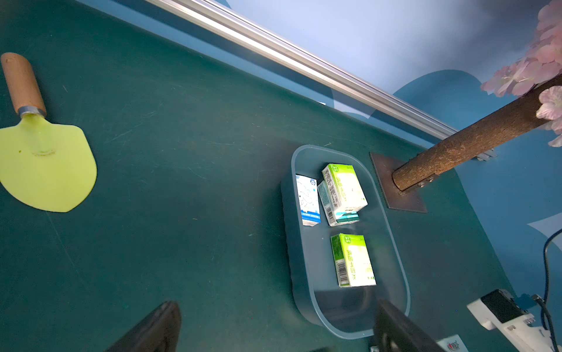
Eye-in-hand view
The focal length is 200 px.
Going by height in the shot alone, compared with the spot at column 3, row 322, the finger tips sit higher.
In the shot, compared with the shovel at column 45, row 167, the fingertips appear lower.
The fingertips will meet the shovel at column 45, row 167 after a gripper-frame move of 24 cm left, 1 cm up and 13 cm forward.
